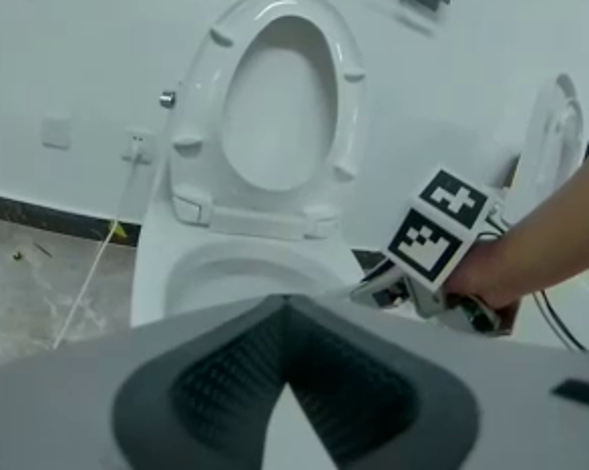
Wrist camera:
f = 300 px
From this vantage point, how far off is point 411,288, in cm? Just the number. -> 29.7
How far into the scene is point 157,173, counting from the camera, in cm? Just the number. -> 52.2
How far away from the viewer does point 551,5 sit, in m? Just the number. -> 0.831
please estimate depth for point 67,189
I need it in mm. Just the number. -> 812
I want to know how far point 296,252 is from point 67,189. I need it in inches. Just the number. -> 30.1
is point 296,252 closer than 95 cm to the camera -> yes
